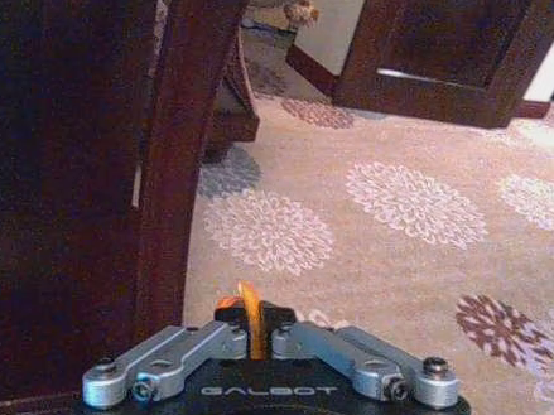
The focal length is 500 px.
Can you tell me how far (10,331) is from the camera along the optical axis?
0.718 metres

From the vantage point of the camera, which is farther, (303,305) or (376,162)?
(376,162)

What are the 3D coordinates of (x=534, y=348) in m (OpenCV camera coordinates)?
(0.554, 0.306, 1.124)

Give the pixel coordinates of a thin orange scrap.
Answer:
(253,314)

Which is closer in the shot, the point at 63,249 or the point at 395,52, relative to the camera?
the point at 63,249

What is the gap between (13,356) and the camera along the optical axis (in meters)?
0.689

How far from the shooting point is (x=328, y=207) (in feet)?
4.587

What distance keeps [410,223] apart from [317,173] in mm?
315

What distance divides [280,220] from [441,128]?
1190mm

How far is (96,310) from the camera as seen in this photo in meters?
0.792

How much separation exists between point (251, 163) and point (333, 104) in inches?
29.51

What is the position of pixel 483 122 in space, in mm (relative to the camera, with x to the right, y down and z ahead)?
(930, -383, 2320)

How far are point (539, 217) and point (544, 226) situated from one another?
5.2cm

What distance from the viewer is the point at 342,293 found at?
1109 millimetres

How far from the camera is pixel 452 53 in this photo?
208.6 cm

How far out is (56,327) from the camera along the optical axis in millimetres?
746

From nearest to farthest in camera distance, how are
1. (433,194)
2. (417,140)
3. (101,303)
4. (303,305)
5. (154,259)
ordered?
(154,259), (101,303), (303,305), (433,194), (417,140)

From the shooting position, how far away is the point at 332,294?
109.6 centimetres
